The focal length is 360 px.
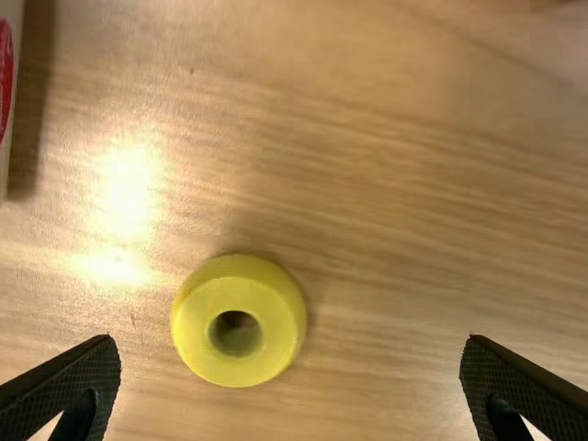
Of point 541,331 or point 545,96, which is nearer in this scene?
point 545,96

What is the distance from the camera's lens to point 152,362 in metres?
0.149

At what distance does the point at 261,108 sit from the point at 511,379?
106 millimetres

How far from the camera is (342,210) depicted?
135 millimetres

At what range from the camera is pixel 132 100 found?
125 millimetres

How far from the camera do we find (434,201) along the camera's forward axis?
13.5 cm

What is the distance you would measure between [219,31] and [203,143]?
38mm

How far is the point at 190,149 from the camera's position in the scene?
0.424 feet

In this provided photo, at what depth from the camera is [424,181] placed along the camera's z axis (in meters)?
0.133

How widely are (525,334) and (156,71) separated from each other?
178 mm

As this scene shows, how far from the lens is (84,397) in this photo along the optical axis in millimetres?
82

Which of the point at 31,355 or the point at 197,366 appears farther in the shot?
the point at 31,355

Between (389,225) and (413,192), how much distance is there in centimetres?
1.5

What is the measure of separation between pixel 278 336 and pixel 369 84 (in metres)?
0.094

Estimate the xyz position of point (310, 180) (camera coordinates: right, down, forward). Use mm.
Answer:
(8, -15, 132)

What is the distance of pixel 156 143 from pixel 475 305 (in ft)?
0.458

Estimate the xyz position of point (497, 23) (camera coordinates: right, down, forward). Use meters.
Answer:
(0.072, -0.068, 0.121)

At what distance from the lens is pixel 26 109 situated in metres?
0.125

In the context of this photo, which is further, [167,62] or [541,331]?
[541,331]

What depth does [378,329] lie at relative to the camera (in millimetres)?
146

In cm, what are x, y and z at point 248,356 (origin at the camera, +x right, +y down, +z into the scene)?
(-1.4, 4.8, 12.6)
